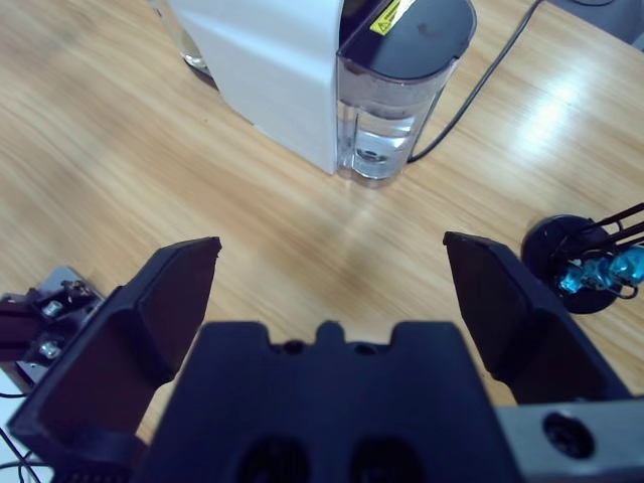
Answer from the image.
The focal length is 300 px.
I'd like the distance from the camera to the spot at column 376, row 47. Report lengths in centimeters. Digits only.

20.4

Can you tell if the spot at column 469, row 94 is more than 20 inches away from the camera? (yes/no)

no

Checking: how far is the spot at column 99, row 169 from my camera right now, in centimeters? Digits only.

37.6

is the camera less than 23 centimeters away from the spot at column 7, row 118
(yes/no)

no

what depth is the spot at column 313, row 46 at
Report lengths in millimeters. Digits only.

209

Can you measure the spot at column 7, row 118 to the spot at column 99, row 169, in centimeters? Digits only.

18.7

